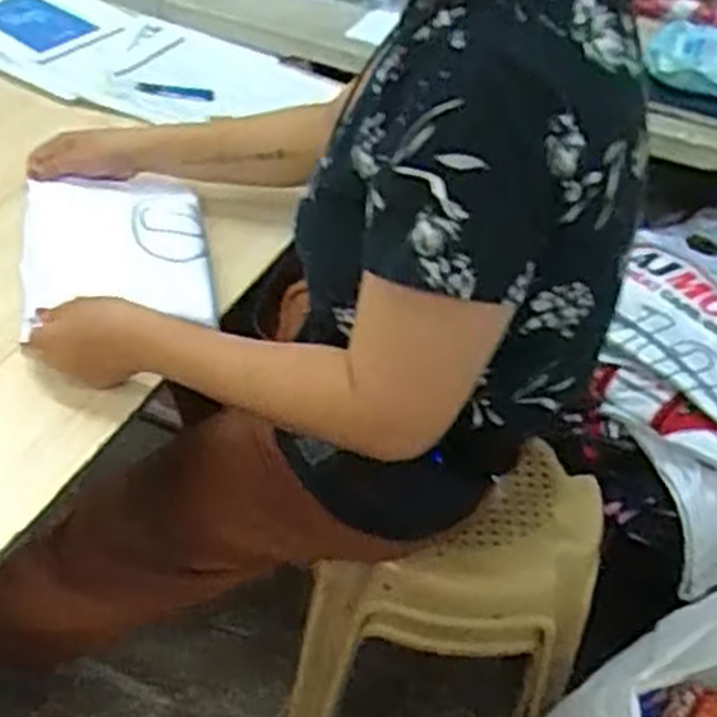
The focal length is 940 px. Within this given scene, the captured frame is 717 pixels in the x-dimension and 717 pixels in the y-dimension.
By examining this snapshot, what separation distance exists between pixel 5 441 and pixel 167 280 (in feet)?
0.811

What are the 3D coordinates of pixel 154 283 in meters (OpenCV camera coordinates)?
(-0.206, -0.075, 0.934)

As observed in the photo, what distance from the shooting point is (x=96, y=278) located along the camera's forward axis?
0.941m

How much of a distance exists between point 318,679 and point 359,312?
0.584 meters

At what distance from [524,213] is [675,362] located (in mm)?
519

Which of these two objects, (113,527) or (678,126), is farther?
(678,126)

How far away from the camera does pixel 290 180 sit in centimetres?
106.5

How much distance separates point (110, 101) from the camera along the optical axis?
1.236 m

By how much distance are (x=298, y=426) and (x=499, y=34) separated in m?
0.324

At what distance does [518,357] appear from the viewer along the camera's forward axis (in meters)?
0.781

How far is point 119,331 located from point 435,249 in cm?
30.3

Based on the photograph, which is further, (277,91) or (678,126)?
(277,91)

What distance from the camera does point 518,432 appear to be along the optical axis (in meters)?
0.835

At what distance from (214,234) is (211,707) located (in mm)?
673

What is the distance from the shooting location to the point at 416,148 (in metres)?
0.636

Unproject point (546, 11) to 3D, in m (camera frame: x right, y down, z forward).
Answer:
(0.119, -0.222, 0.629)

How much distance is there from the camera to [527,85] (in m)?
0.631

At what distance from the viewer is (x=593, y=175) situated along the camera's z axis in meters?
0.649

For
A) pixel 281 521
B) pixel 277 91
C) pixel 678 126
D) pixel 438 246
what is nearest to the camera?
pixel 438 246

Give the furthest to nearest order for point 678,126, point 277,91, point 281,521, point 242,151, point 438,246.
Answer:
point 277,91
point 678,126
point 242,151
point 281,521
point 438,246

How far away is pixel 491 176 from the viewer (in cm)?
64.2

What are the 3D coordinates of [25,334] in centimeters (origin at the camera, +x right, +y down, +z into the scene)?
(-30.6, -2.1, 84.2)

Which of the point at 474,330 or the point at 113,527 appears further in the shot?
the point at 113,527
